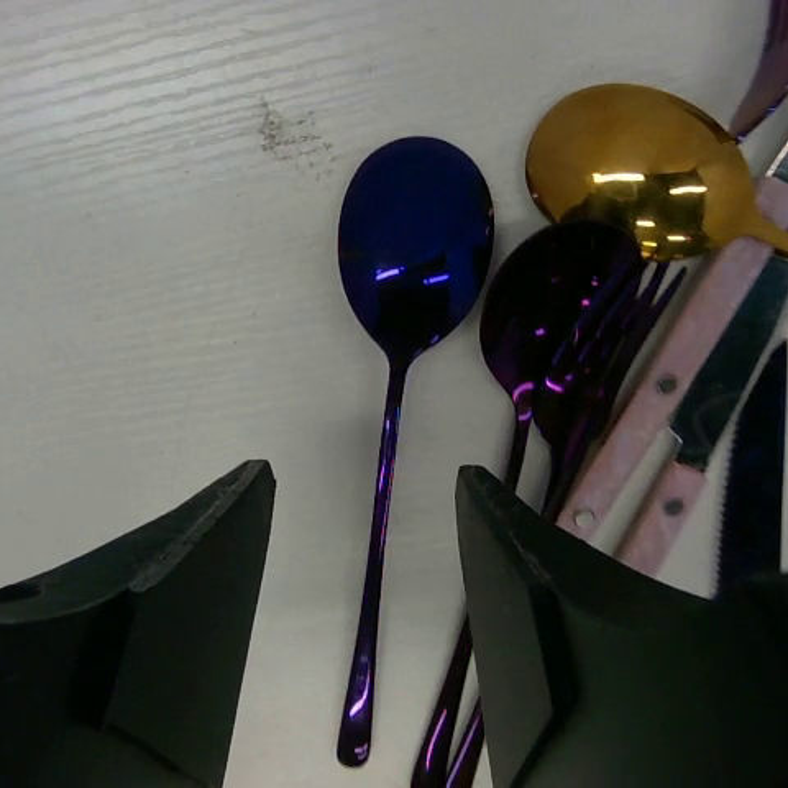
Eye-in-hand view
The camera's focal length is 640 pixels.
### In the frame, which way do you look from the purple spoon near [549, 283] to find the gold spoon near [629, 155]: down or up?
up

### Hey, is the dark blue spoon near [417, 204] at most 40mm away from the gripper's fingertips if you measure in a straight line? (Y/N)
N

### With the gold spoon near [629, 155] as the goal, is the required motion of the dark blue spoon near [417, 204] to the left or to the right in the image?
right

